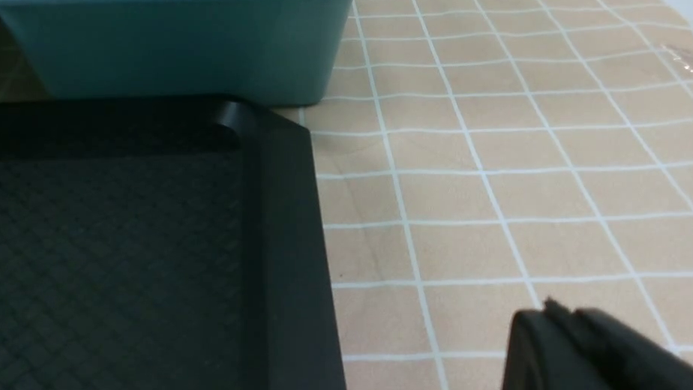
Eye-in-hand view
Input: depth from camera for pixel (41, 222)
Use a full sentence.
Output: Along the camera's viewing axis, pixel (41, 222) is 33.4 centimeters out.
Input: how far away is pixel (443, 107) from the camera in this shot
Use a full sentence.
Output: From where the picture was taken, pixel (443, 107) is about 44.1 centimeters away.
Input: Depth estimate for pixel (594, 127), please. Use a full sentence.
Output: The z-distance from the camera to pixel (594, 127) is 42.8 centimeters.
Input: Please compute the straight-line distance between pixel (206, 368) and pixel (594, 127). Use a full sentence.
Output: The straight-line distance between pixel (206, 368) and pixel (594, 127) is 28.3 centimeters.
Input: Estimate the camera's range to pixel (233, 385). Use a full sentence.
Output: The distance from the camera to pixel (233, 385) is 26.7 centimeters.
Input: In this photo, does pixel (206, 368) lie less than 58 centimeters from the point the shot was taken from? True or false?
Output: true
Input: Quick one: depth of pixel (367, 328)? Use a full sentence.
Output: The distance between the camera and pixel (367, 328) comes out to 29.8 centimeters.
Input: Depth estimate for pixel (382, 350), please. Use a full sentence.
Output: From the lens, pixel (382, 350) is about 29.0 centimeters away.
